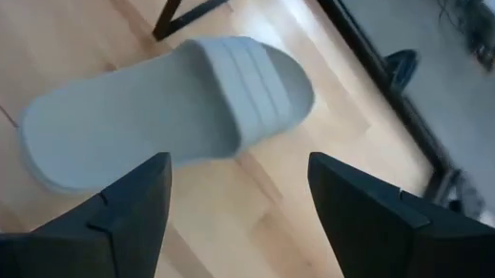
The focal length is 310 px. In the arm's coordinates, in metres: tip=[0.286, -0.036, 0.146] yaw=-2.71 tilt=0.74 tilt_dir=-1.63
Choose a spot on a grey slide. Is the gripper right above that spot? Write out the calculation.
Grey slide: at (204, 99)
Going straight down, the gripper lands at: (154, 186)
Offset right in the picture: about 0.038 m
Offset up in the picture: about 0.076 m
Picture right, in the arm's axes = (cos(yaw), sin(yaw)) = (cos(-2.71), sin(-2.71)) = (-0.908, -0.418)
Picture up, in the arm's axes = (-sin(yaw), cos(yaw)) = (0.418, -0.908)
Move = offset right * picture right + offset up * picture up = 0.038 * (-0.908, -0.418) + 0.076 * (0.418, -0.908) = (-0.003, -0.085) m
Target = tip + move = (0.286, -0.036) + (-0.003, -0.085) = (0.283, -0.121) m
Length of the move = sqrt((-0.003)^2 + (-0.085)^2) = 0.085 m
Lined up (within 0.02 m)? 0.085 >= 0.02, so no
